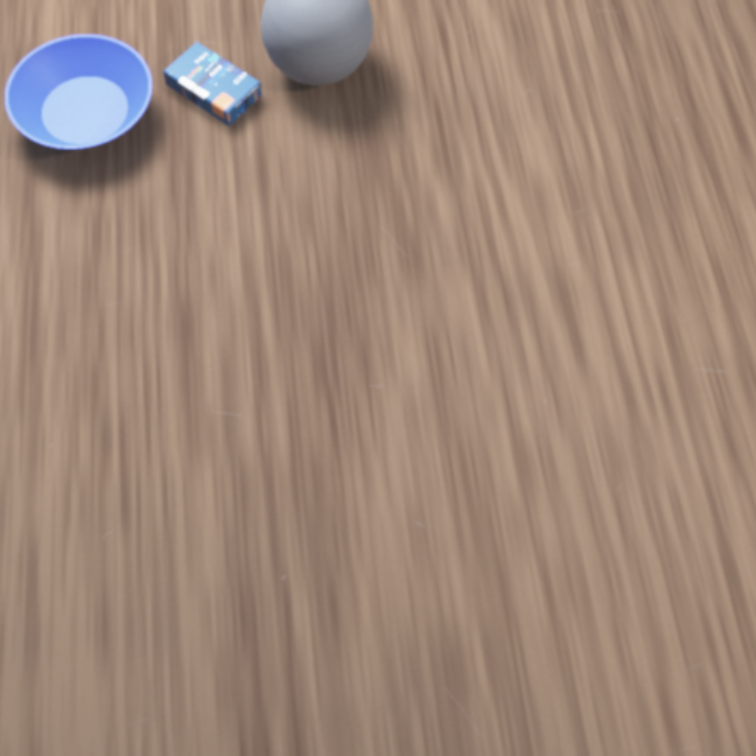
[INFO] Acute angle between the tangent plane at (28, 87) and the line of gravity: 42°
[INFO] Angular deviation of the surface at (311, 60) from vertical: 10°
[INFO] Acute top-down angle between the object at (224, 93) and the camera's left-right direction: 38°
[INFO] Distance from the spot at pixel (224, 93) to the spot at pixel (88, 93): 8cm
